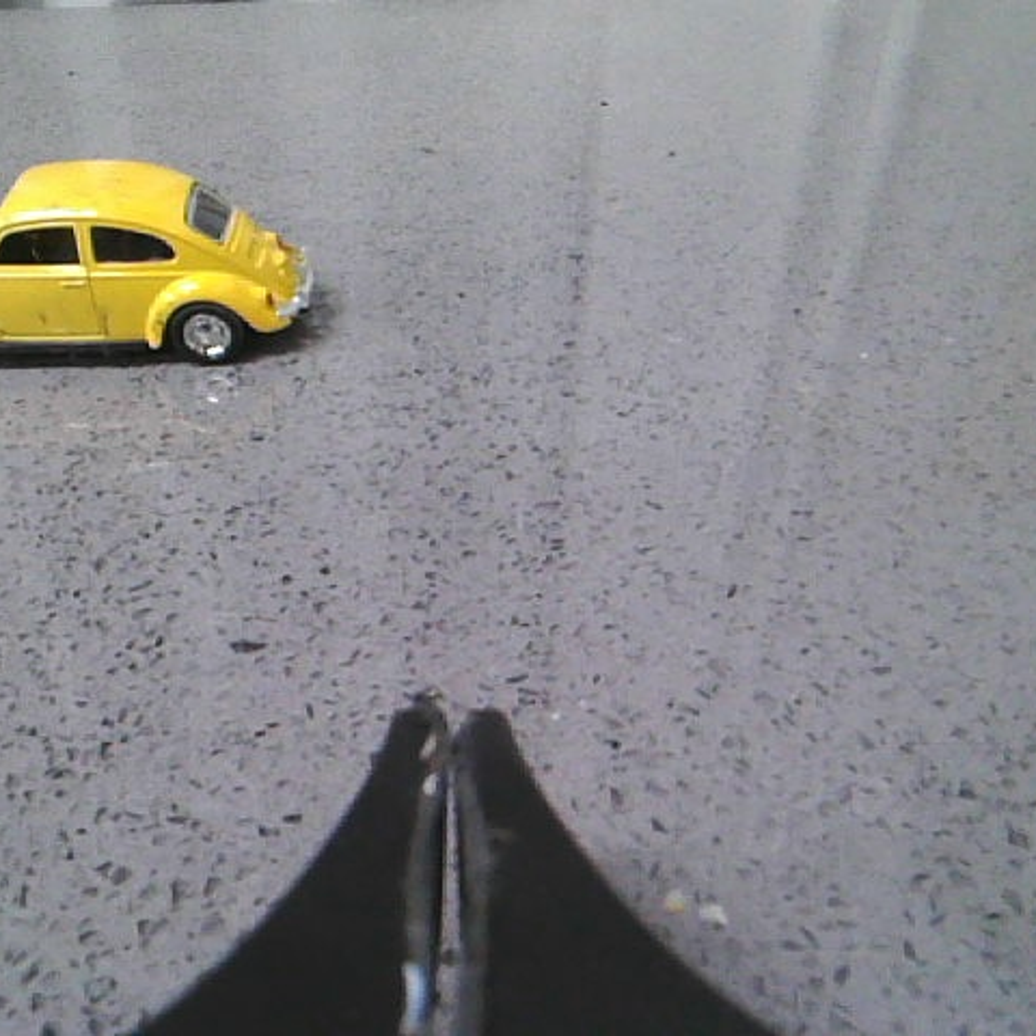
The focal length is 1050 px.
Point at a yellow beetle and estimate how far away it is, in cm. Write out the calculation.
Pixel: (100, 253)
Edges: (81, 160), (86, 341)
Size in the image = √((86 - 81)² + (341 - 160)²) = 181 px
Real size ≈ 4.7 cm
Distance from the camera = focal length × real size / size in the image = 1050 × 4.7 / 181 = 27.3 cm
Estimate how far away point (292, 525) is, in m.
0.22
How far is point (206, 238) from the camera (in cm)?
25.9
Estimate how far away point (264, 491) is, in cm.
22.8
